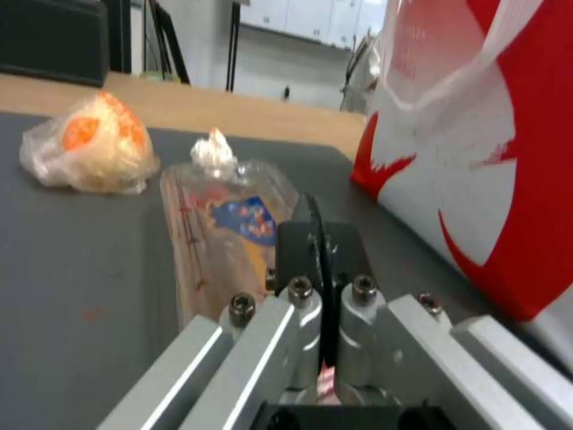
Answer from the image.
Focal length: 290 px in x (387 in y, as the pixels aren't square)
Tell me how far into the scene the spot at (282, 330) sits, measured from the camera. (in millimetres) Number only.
79
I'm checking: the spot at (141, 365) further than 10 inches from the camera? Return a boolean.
false
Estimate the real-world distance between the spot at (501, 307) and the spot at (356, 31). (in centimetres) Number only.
320.7
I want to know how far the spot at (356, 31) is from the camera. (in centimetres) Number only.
302.3
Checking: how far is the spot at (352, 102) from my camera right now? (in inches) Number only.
87.9
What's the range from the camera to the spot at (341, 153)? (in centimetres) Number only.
50.5
